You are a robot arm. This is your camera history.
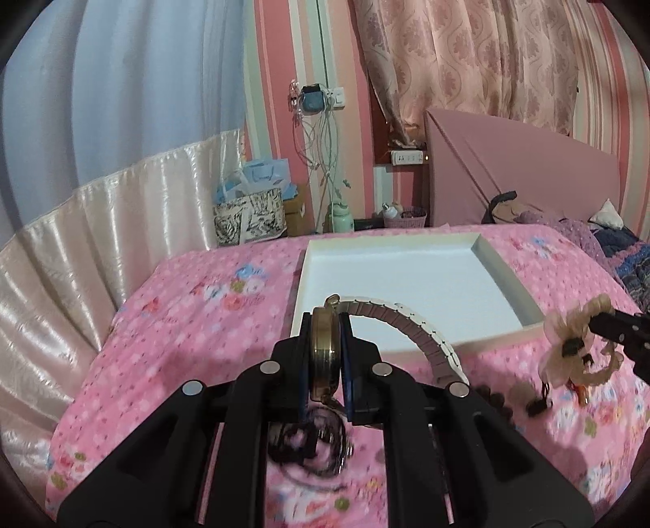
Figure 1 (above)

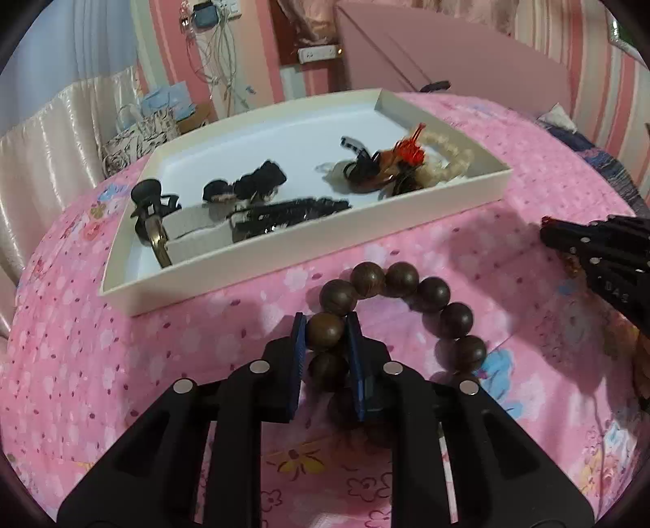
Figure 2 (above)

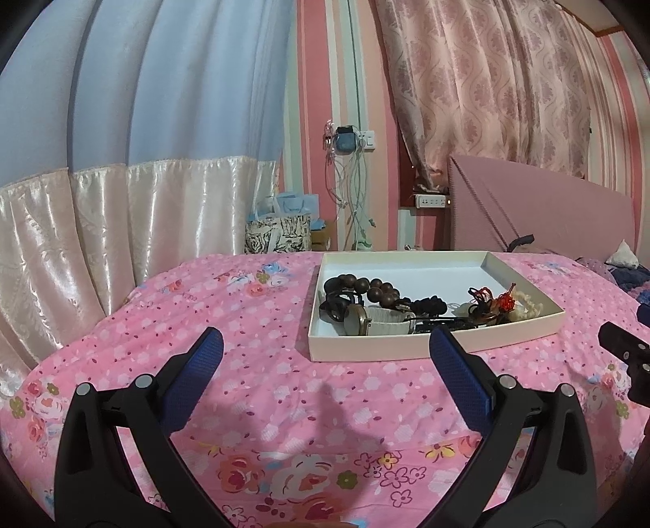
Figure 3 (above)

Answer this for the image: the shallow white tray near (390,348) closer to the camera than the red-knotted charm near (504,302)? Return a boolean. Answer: True
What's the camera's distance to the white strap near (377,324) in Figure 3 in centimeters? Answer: 24.3
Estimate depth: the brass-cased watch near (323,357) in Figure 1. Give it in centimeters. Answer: 9.0
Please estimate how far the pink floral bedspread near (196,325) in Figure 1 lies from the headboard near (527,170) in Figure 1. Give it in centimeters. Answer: 145.9
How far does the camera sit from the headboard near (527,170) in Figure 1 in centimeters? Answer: 90.5
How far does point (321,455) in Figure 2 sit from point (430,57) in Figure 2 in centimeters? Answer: 124.0
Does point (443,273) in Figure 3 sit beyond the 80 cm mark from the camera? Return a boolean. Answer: False
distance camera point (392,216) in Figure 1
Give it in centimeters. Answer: 107.6
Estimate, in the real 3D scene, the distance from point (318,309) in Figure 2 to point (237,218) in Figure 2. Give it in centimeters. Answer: 7.4
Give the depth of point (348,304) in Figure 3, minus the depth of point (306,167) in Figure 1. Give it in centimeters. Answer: -77.9
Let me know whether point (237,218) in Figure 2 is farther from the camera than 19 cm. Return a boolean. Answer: False
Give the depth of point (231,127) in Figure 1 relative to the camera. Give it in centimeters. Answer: 92.2
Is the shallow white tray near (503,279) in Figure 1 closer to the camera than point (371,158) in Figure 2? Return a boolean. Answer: False
